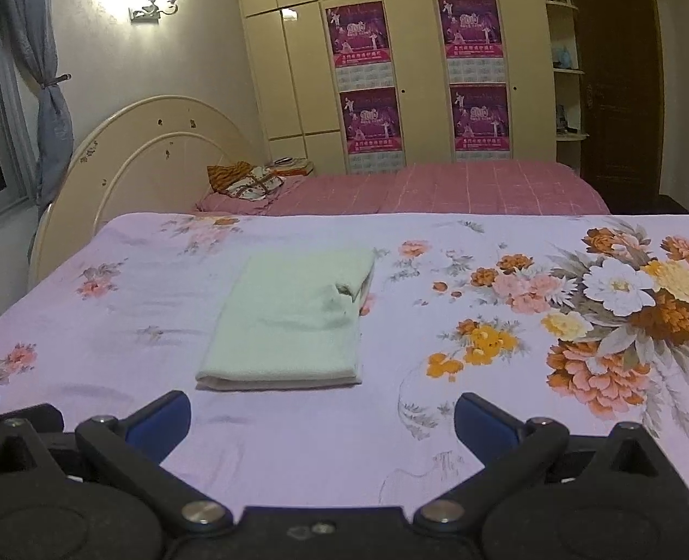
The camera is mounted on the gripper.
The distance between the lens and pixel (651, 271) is 53.1cm.
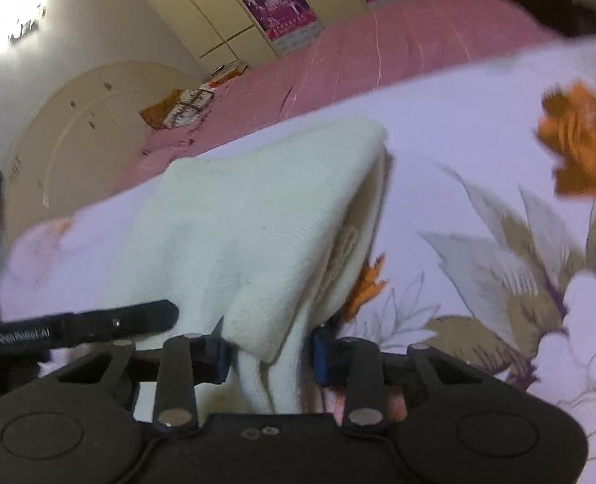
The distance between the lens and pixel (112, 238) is 40.6cm.
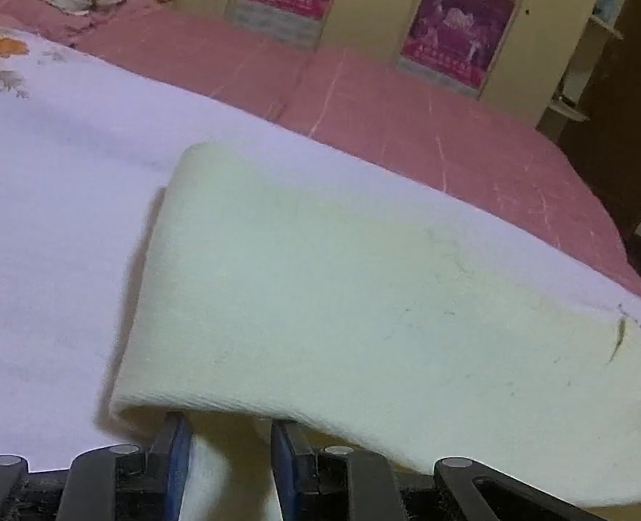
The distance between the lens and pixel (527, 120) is 253.0cm.
